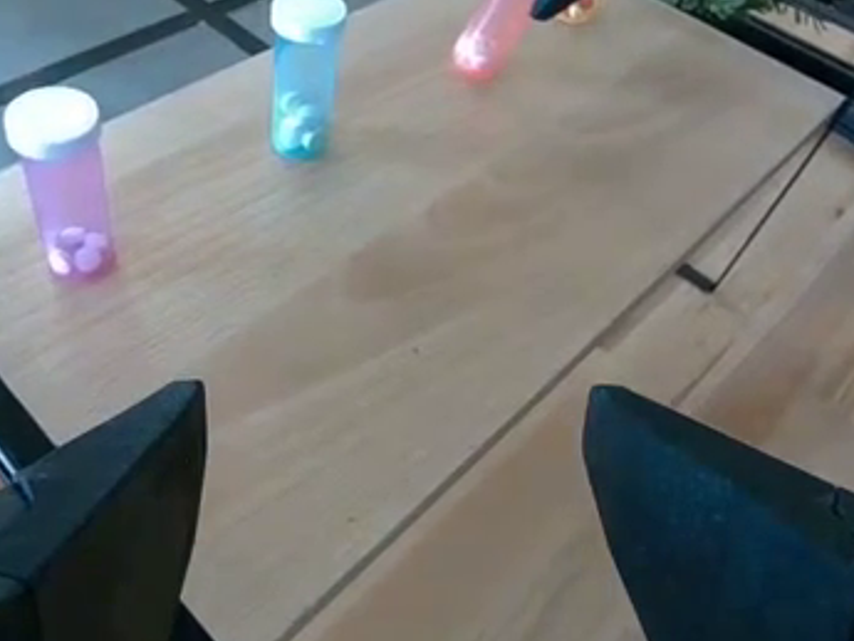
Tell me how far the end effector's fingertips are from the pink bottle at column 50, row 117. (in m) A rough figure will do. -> 0.16 m
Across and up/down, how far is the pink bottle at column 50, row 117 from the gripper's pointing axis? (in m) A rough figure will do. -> left: 0.09 m, then up: 0.02 m
